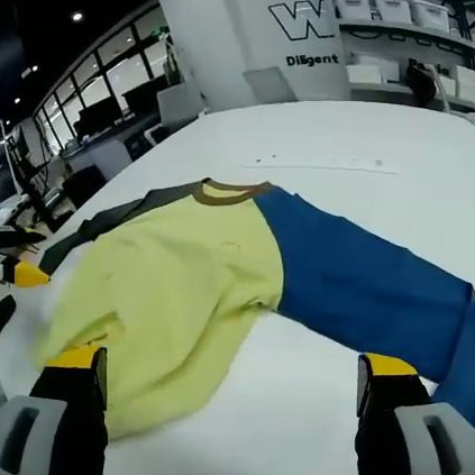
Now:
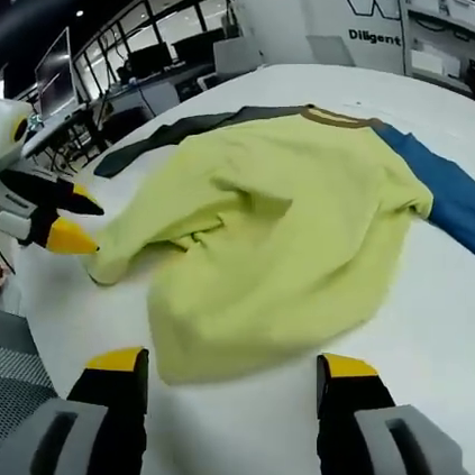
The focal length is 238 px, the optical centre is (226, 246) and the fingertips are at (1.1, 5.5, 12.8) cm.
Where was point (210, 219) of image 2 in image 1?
[98, 330]
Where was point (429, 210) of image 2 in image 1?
[278, 302]
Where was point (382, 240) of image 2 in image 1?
[218, 343]
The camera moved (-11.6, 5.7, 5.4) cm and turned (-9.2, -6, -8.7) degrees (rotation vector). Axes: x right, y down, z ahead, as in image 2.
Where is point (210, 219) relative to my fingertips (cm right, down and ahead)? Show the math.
Same point in image 1: (98, 330)
Lens distortion: too large to triangulate
Depth by eye ≈ 20.0 cm
Right of the camera = (x − centre x) × depth ÷ focal length = (210 − 226) × 20.0 ÷ 238 = -1.3 cm
Down from the camera = (y − centre y) × depth ÷ focal length = (219 − 246) × 20.0 ÷ 238 = -2.3 cm
Offset = (right, down, depth) − fingertips = (-1.3, -2.3, 20.0) − (1.1, 5.5, 12.8) = (-2.4, -7.8, 7.2) cm
Between the fingers? no
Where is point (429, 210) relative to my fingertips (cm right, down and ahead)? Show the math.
Same point in image 1: (278, 302)
Lens distortion: too large to triangulate
Depth by eye ≈ 14.6 cm
Right of the camera ≈ 17.3 cm
Down from the camera ≈ -3.1 cm
Offset = (right, down, depth) − fingertips = (17.3, -3.1, 14.6) − (1.1, 5.5, 12.8) = (16.2, -8.6, 1.8) cm
Between the fingers? no
